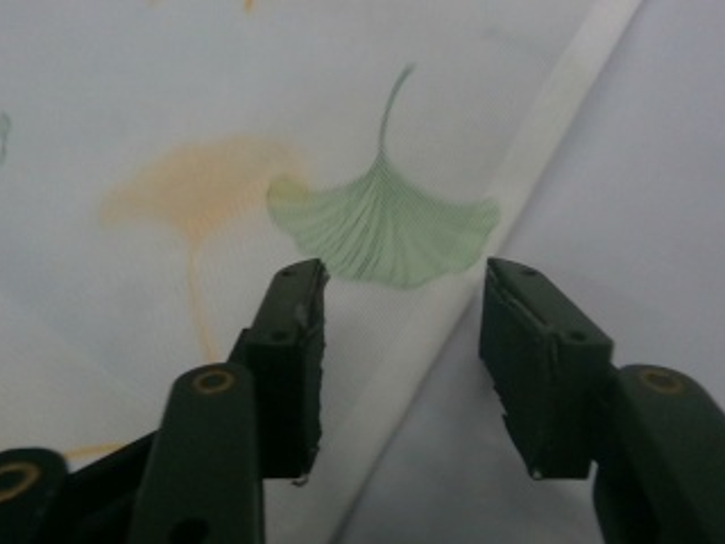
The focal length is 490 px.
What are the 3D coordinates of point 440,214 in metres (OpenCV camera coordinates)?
(0.023, -0.017, 0.146)

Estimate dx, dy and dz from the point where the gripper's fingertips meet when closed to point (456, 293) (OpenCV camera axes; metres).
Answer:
(0.016, -0.003, 0.018)

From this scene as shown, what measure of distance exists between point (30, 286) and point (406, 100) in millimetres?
132

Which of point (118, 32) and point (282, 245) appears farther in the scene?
point (118, 32)

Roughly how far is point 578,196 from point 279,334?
11.1 centimetres

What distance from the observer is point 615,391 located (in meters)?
0.071

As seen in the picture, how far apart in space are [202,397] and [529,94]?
145mm

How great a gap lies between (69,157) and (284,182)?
7.7cm

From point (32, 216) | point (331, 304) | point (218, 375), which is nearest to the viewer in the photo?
point (218, 375)

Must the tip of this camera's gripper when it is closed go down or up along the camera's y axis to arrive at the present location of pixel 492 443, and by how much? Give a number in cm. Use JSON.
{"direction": "down", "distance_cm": 3.0}

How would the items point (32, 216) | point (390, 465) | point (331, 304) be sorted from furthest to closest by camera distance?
point (32, 216)
point (331, 304)
point (390, 465)

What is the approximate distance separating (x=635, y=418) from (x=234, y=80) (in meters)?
0.160

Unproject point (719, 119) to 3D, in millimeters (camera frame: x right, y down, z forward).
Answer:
(115, -49, 157)

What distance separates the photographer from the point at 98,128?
6.73 inches

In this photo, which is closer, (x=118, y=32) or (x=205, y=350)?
(x=205, y=350)

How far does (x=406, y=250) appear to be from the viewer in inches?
5.51

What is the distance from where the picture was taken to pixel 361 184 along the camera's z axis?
15.5 cm

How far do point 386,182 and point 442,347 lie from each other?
0.057 meters

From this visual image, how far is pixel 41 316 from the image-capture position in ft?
0.461

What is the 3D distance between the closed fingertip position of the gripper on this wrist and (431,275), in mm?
26

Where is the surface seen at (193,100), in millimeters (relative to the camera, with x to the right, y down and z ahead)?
(-59, -60, 172)

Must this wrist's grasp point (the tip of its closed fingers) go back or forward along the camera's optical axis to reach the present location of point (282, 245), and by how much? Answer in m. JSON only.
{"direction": "forward", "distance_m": 0.034}

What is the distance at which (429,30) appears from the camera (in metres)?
0.172

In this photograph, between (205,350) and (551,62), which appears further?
(551,62)

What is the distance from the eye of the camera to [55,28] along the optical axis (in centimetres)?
18.1

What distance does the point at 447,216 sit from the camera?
0.144 meters

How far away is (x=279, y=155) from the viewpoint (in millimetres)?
164
